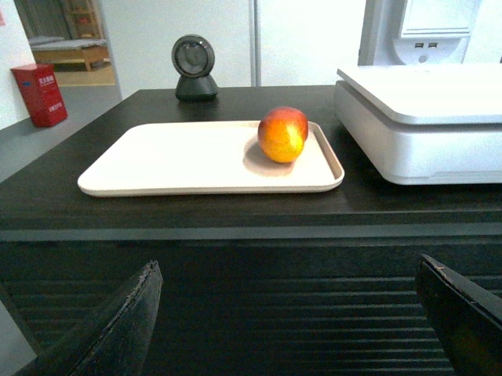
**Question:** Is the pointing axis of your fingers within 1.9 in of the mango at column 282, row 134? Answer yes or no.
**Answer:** No

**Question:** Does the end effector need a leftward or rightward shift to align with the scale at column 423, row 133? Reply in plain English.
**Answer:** Relative to the end effector, the scale at column 423, row 133 falls on the right.

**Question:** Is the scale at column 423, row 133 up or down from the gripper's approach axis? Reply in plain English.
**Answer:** In gripper coordinates, pointing straight at the scale at column 423, row 133 requires the gripper to move down.

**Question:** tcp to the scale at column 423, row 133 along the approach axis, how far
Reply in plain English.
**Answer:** The forward offset of the scale at column 423, row 133 from the gripper's fingertips along the approach axis is 20.9 cm.

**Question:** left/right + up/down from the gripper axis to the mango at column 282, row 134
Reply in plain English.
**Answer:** To line the gripper up with the mango at column 282, row 134 in its own frame, it should move 2.2 cm right and 5.9 cm down.

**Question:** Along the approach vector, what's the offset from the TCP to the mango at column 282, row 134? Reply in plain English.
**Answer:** The approach depth from the fingertips to the mango at column 282, row 134 is about 28.5 cm.

